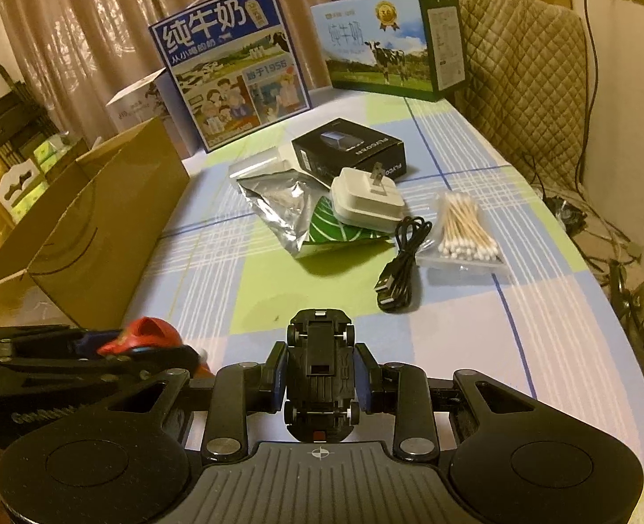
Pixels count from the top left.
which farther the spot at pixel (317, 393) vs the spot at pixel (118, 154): The spot at pixel (118, 154)
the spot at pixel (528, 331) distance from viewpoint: 19.7 centimetres
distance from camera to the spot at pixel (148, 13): 106.8 centimetres
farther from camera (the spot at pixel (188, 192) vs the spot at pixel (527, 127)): The spot at pixel (527, 127)
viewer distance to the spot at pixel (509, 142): 68.3 centimetres
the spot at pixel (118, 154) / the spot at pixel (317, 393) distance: 38.2 centimetres
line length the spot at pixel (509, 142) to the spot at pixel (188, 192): 72.6 centimetres
